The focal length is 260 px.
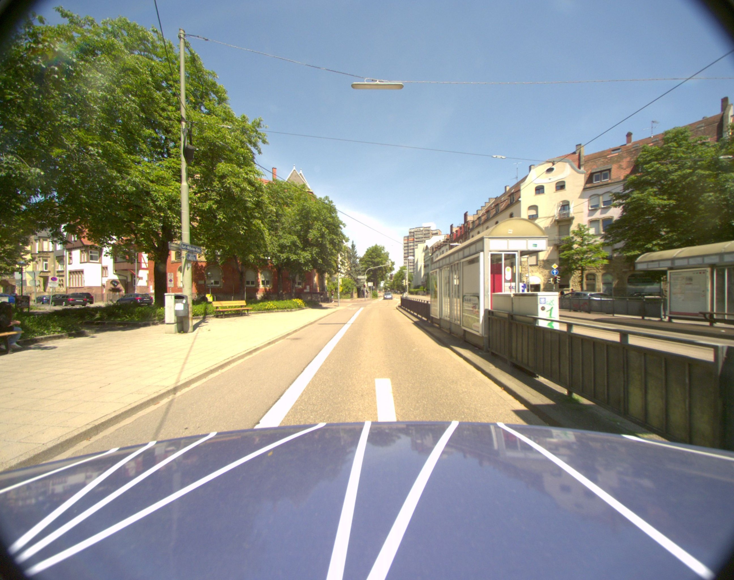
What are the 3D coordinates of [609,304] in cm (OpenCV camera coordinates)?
(1241, 62, 1326)

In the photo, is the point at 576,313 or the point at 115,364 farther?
the point at 576,313

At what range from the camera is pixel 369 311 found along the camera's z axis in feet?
69.7

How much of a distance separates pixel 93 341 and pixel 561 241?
150 ft

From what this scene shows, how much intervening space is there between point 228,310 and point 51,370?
372 inches

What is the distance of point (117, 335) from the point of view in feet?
28.5

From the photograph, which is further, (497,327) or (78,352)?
(78,352)

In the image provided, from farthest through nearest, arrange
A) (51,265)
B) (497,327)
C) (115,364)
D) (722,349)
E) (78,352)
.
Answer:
(51,265) → (722,349) → (78,352) → (115,364) → (497,327)

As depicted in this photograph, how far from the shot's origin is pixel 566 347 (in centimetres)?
318

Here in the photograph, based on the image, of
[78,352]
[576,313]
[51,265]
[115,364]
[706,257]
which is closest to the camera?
[115,364]

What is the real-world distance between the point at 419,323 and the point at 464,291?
18.5 feet

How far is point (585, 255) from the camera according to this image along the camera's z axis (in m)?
31.6

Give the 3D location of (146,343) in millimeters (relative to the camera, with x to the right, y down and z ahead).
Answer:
(-6530, 1485, 7582)

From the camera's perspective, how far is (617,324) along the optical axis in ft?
35.7

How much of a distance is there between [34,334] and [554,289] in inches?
1825

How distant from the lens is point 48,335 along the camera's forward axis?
7.03m

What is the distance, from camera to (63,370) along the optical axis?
199 inches

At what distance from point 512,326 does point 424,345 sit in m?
3.37

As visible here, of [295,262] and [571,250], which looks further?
[571,250]

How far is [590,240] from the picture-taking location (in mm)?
31304

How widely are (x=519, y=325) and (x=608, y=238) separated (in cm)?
2581

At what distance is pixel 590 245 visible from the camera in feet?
103

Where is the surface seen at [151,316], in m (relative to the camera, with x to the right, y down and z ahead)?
(-9.08, 1.00, 10.78)
